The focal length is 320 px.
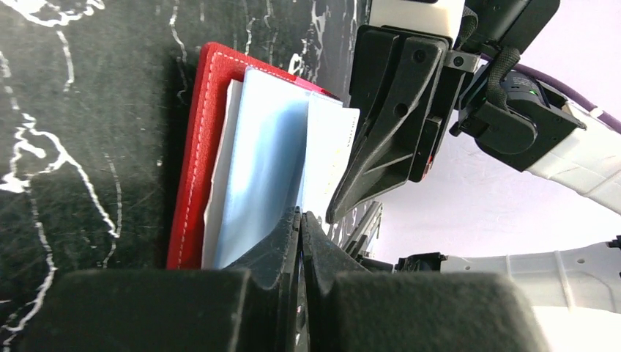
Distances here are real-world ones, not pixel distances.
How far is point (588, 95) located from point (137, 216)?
0.763 metres

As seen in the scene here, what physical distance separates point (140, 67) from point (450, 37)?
179 mm

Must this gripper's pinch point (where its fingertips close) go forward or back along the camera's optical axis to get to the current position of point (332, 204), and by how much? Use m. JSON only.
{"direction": "forward", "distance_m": 0.044}

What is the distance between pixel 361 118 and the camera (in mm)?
202

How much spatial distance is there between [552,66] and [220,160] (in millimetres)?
713

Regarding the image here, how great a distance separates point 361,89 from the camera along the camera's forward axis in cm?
20.5

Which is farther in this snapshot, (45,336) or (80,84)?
(80,84)

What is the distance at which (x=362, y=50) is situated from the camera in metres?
0.202

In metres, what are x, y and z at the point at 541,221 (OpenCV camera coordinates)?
(0.488, 0.087, 0.644)

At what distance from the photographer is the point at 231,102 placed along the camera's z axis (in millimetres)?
114

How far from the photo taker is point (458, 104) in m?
0.250

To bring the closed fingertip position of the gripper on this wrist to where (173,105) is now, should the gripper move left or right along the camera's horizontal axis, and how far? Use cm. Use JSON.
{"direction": "left", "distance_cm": 4.3}

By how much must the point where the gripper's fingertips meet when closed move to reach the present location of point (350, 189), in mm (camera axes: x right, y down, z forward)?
(30, -11, 45)

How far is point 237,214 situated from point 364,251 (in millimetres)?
496

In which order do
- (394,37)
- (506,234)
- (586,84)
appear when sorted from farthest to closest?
1. (506,234)
2. (586,84)
3. (394,37)

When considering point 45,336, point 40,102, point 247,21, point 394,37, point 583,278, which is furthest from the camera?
point 583,278

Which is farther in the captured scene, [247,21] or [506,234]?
[506,234]

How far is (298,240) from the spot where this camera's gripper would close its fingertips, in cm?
4.2

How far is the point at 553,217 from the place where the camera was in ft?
2.082

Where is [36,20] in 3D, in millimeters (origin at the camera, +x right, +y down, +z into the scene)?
(-59, -35, 68)

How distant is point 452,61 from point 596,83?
584 mm

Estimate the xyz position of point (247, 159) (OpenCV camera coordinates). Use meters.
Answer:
(-0.023, -0.008, 0.124)

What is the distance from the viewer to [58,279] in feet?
0.267

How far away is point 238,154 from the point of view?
11.9 cm

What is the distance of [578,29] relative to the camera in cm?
56.2

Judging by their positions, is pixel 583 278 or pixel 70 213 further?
pixel 583 278

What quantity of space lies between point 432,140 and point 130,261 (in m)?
0.192
